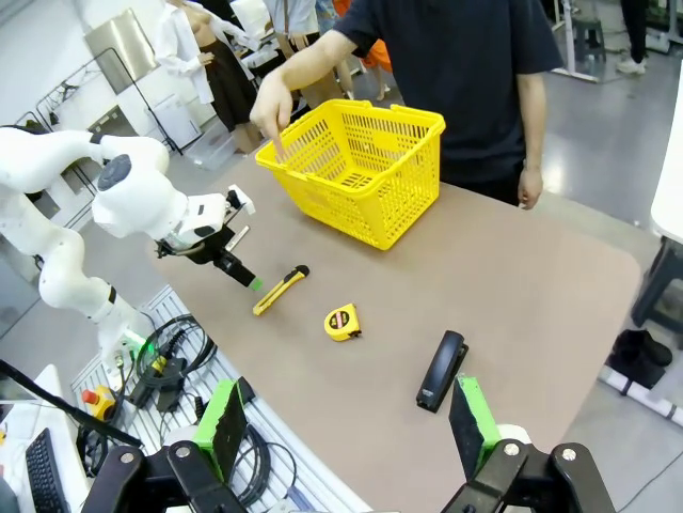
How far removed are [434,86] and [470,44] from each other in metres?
0.15

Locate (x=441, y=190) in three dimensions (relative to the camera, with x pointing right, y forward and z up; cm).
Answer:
(22.1, 82.9, 16.5)

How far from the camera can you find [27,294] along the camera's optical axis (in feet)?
10.06

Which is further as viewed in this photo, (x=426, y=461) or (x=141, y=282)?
(x=141, y=282)

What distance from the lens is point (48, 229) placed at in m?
0.74

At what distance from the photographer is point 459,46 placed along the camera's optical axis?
703 mm

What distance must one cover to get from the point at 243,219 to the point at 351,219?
400 mm

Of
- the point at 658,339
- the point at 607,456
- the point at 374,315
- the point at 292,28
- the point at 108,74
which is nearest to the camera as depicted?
the point at 374,315

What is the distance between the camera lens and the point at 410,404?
0.55 meters

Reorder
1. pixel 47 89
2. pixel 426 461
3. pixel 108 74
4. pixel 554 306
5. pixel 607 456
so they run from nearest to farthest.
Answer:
pixel 426 461 → pixel 554 306 → pixel 607 456 → pixel 47 89 → pixel 108 74

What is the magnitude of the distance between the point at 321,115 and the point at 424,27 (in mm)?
322

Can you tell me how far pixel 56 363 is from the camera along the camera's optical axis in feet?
7.64

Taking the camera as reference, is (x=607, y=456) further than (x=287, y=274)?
Yes

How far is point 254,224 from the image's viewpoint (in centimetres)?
98.3

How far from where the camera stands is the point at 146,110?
3708 mm

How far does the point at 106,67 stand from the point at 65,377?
3092mm

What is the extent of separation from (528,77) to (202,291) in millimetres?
904

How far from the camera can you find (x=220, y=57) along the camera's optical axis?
2.11 metres

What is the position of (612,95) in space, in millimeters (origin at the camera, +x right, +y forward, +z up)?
(2157, 2339, 1351)

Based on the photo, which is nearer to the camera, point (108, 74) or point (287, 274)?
point (287, 274)

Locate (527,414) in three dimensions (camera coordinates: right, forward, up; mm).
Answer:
(263, 476, -209)

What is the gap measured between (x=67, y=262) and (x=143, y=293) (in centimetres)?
184.4

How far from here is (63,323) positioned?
2647 millimetres
